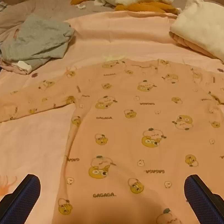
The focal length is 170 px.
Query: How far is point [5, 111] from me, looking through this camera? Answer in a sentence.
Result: From the viewpoint of this photo, point [5, 111] is 38.8 centimetres away.
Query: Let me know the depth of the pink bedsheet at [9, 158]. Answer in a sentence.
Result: The camera is separated from the pink bedsheet at [9, 158] by 29.4 centimetres.
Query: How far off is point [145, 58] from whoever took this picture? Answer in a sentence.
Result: The z-distance from the camera to point [145, 58] is 51.9 centimetres.
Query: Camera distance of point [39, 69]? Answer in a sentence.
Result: Measured from the camera, point [39, 69] is 52.5 centimetres away.
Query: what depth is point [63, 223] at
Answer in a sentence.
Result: Point [63, 223] has a depth from the camera of 20.7 centimetres.
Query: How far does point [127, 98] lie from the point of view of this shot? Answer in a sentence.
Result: From the lens, point [127, 98] is about 38.8 centimetres away.
